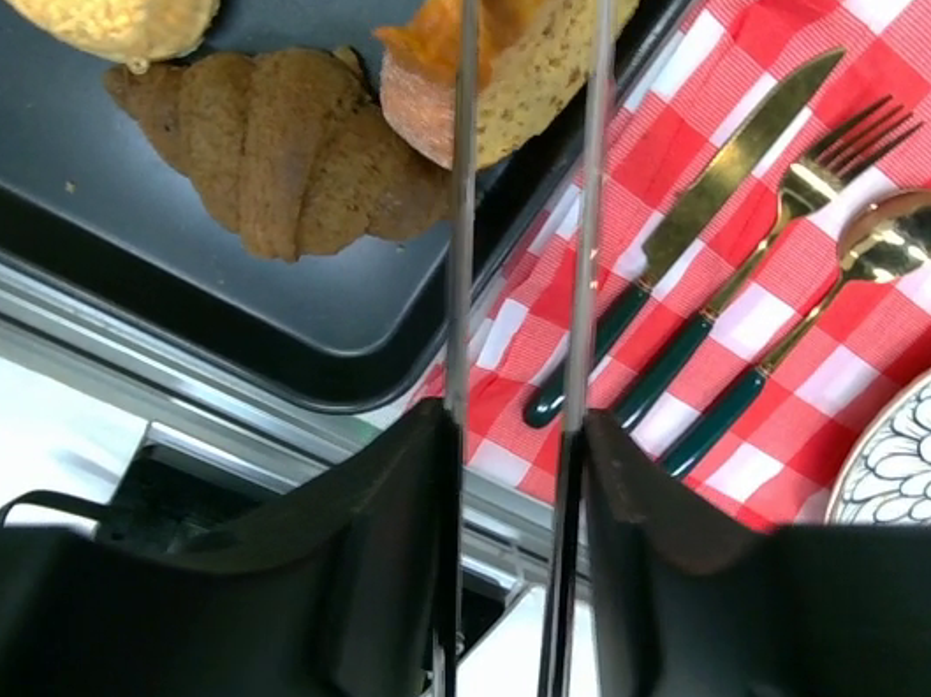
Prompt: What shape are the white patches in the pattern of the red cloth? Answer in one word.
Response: Square

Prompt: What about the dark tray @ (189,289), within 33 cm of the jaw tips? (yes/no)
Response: yes

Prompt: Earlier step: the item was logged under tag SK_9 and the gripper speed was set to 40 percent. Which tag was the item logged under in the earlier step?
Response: Tag SK_9

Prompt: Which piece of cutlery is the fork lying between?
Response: The fork is between the knife and the spoon.

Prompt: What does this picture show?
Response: A gripper is held over a dark tray of bread-like items, beside a red and white checked cloth with a knife, a fork, a spoon and part of a patterned plate.

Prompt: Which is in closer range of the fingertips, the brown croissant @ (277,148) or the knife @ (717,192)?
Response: brown croissant

